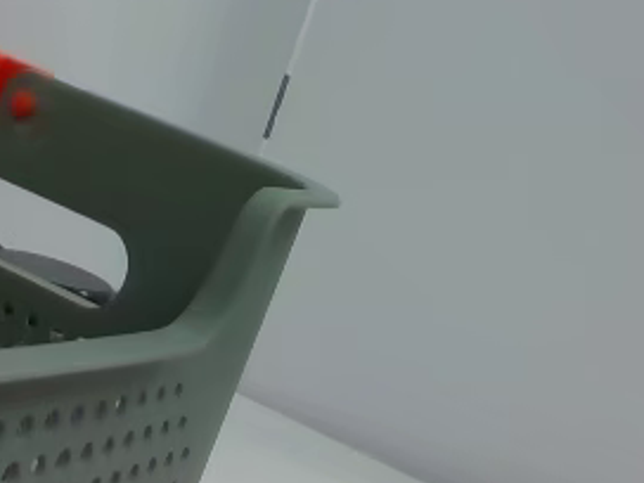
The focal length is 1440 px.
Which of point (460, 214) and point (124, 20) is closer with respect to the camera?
point (124, 20)

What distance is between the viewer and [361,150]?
88.5 centimetres

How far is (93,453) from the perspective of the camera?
31.2cm

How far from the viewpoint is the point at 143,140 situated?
0.432 metres

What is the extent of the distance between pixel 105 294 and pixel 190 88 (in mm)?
334

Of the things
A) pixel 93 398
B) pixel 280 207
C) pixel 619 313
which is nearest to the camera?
pixel 93 398

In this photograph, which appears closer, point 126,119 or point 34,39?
point 126,119

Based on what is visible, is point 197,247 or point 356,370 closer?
point 197,247

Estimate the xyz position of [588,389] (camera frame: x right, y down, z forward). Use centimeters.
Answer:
(15.3, 8.5, 84.3)

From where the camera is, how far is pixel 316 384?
0.900 metres

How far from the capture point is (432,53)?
2.846 feet

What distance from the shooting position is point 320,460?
32.82 inches

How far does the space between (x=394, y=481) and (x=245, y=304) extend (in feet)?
1.685

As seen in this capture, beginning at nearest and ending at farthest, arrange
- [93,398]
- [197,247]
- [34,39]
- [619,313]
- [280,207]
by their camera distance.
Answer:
[93,398] → [280,207] → [197,247] → [34,39] → [619,313]

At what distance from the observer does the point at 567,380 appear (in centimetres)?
84.8

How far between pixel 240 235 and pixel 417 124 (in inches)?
21.38

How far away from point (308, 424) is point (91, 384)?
616 millimetres

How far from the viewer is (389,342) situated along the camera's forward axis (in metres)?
0.883

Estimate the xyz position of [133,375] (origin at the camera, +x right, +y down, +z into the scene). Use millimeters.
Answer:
(-41, 29, 313)

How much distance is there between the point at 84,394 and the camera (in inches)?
11.60

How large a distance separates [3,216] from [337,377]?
276 millimetres

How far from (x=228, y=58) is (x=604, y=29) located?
0.217m

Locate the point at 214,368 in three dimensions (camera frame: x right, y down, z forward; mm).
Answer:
(-27, 32, 358)
